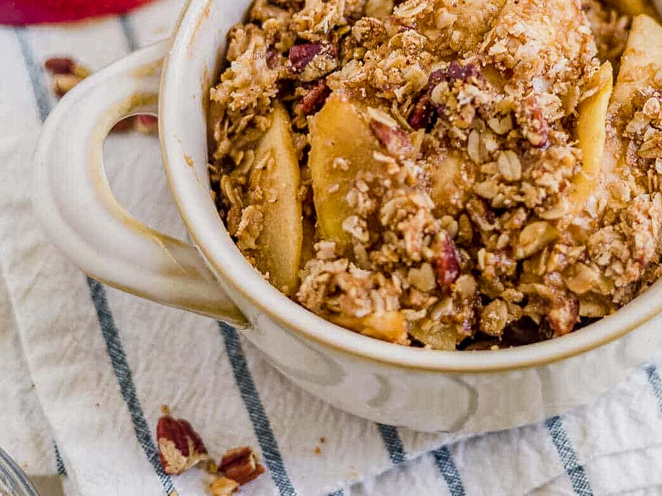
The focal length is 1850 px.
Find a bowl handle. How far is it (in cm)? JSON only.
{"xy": [97, 206], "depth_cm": 38.5}
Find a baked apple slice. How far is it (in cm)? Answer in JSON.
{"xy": [279, 204], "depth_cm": 38.0}
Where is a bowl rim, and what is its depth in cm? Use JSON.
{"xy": [397, 354], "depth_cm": 36.0}
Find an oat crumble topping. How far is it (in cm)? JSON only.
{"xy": [464, 127], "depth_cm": 37.9}
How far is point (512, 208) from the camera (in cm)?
37.5
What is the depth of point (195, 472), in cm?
42.2
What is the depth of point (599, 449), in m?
0.43
